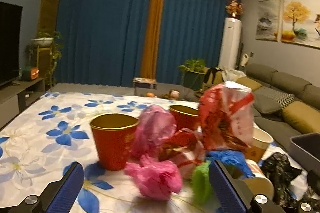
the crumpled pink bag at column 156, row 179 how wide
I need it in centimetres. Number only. 6.0
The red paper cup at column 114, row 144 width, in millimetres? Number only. 62
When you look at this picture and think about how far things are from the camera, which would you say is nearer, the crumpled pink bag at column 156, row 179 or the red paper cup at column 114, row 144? crumpled pink bag
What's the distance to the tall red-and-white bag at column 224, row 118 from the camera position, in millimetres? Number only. 299
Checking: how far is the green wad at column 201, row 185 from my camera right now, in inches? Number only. 8.9
